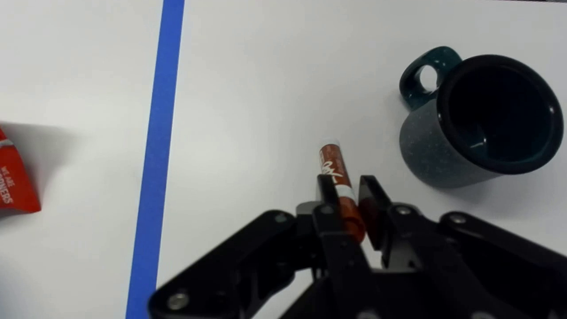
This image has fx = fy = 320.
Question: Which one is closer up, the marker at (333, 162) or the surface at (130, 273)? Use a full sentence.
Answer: For the marker at (333, 162) versus the surface at (130, 273), closer to the camera is the marker at (333, 162).

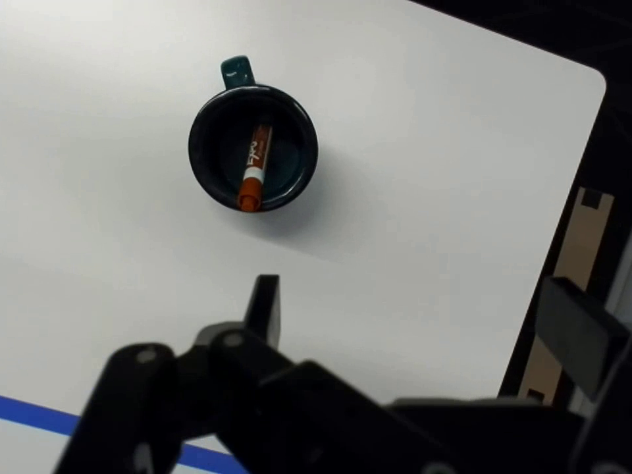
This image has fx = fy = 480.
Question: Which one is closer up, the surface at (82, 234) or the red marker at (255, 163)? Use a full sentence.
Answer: For the surface at (82, 234) versus the red marker at (255, 163), closer to the camera is the red marker at (255, 163).

